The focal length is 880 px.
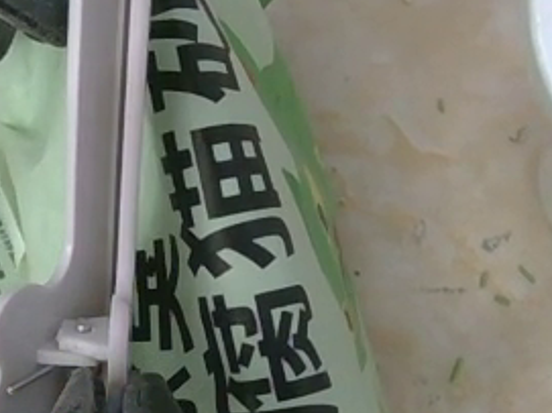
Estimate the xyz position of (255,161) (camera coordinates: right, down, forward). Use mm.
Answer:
(-4, -8, 160)

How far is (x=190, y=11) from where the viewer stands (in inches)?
6.26

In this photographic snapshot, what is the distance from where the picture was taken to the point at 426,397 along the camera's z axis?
1.005 ft

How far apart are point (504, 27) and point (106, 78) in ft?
0.709

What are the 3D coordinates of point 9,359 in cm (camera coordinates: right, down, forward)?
(-4.4, 2.5, 13.9)

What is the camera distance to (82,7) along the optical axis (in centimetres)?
13.4

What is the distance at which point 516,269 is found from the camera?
12.30 inches

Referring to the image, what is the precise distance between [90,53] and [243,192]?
37 mm

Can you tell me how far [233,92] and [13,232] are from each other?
103 mm

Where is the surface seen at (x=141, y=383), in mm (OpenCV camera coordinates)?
(-20, 27, 130)

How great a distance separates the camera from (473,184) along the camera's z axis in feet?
1.042

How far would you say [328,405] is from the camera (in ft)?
0.521

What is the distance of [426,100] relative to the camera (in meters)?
0.324

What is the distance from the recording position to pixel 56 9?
14.0cm

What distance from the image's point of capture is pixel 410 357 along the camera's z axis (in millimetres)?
309
